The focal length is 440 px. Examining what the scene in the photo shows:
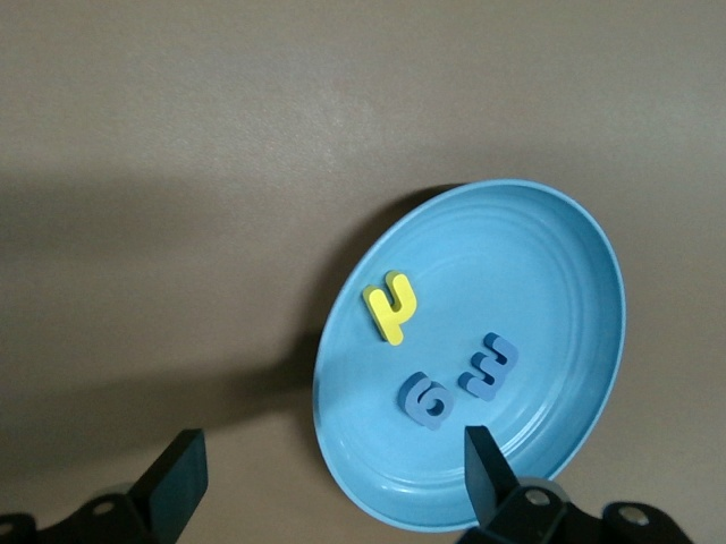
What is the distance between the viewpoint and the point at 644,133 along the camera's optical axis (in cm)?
27.5

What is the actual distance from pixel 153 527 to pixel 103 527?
0.018 meters

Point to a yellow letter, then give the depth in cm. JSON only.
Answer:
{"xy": [390, 309], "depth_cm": 21.9}

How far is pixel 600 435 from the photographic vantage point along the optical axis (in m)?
0.318

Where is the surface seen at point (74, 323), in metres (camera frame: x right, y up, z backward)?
(-0.119, -0.020, -0.178)

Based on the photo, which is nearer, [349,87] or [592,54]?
[349,87]

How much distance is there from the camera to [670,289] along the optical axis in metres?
0.315

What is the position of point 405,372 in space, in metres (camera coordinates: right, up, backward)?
(0.022, -0.054, -0.240)

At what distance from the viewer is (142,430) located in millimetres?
197

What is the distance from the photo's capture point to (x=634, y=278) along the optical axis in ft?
0.977

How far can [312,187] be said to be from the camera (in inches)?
8.04

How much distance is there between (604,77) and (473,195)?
0.122 meters

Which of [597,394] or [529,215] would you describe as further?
[597,394]

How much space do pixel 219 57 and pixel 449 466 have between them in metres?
0.247

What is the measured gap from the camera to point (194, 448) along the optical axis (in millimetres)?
139

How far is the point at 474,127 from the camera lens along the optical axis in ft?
0.754

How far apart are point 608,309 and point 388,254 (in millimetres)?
151

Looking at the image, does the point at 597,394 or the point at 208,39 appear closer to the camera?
the point at 208,39

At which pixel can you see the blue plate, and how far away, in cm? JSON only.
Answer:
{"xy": [545, 285], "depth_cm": 26.4}
